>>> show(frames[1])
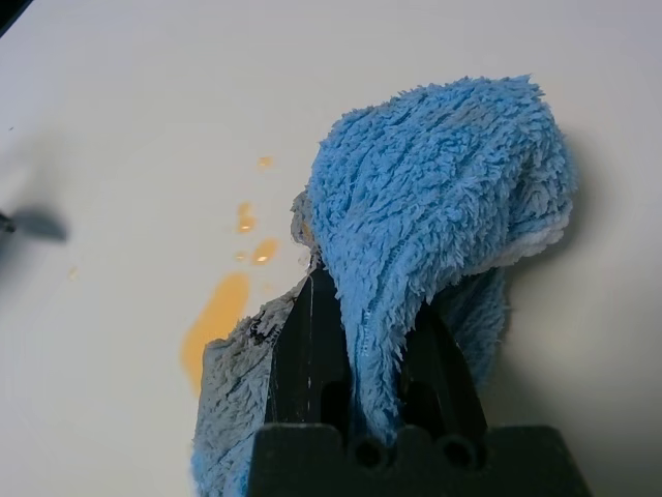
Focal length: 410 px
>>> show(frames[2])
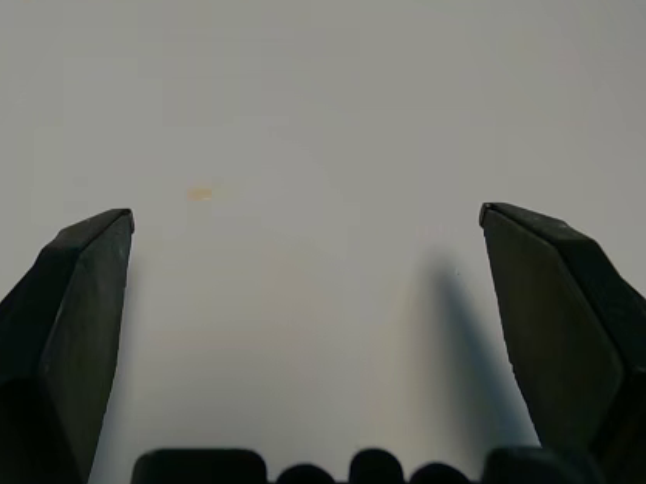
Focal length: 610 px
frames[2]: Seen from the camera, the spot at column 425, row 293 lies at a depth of 160 mm.
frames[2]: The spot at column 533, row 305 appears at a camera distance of 111 mm.
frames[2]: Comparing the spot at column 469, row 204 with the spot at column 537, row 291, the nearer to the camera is the spot at column 537, row 291.
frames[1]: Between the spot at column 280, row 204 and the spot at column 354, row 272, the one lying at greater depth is the spot at column 280, row 204.
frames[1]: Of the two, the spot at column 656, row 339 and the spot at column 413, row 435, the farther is the spot at column 656, row 339.
